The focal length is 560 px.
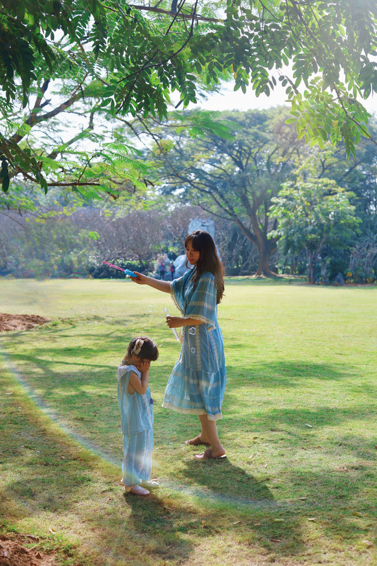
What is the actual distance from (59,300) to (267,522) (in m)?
17.1

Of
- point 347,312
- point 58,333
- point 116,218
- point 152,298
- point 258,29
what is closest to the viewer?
point 258,29

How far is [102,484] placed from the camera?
374 centimetres

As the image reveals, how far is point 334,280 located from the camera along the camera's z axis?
30328 millimetres

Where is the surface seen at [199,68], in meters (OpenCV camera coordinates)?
(0.09, -1.69, 4.38)

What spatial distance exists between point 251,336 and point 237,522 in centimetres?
753

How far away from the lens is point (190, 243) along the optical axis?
412 cm

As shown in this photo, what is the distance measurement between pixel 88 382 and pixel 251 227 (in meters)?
38.1

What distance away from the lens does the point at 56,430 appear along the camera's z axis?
493 cm

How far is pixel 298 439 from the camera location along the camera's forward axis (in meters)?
4.65

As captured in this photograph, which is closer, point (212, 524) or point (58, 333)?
point (212, 524)

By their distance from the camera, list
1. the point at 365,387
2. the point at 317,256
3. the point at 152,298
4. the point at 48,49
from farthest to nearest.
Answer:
the point at 317,256, the point at 152,298, the point at 365,387, the point at 48,49

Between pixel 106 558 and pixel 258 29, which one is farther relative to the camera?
pixel 258 29

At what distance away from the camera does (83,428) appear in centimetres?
496

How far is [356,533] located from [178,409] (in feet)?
5.18

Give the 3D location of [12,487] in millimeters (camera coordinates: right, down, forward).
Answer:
(-1155, 1344, 3650)

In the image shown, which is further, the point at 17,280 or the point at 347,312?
the point at 17,280

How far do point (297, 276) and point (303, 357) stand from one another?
31.1m

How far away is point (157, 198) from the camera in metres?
41.7

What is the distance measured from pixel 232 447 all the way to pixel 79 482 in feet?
4.28

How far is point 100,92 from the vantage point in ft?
22.1

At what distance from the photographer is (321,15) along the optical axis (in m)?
4.95

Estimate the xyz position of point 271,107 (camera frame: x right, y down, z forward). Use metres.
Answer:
(5.64, -11.85, 37.59)
